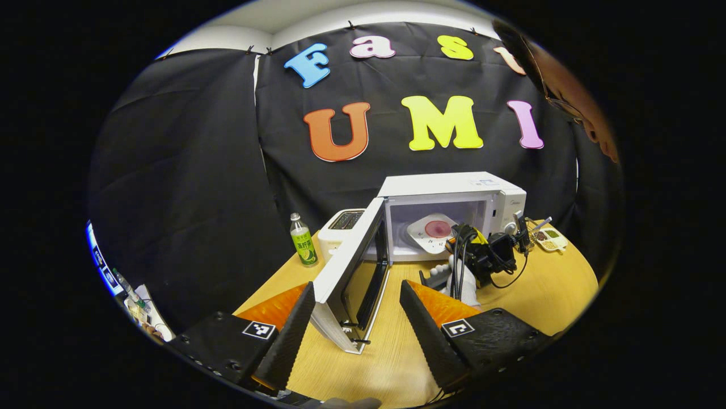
Compute the depth of point (503,168) in camera coordinates. Measure in cm. Round it. Tell me briefly. Depth: 61 cm.
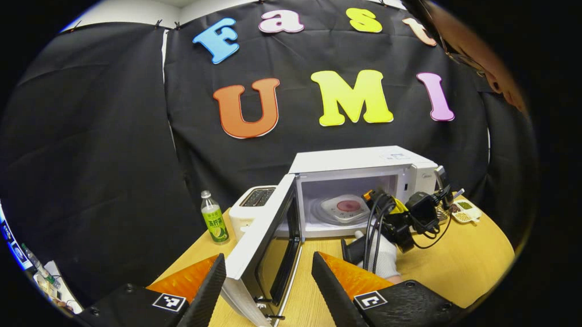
Compute the depth of point (285,48) in camera coordinates. Measure in cm. Round it. Tell me briefly. Depth: 69 cm.
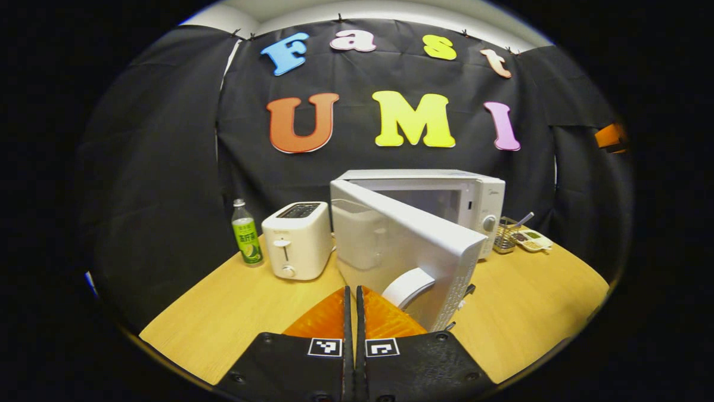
Compute the depth of point (518,165) in camera coordinates. Measure in cm. Round it. Tell me briefly. Depth: 66 cm.
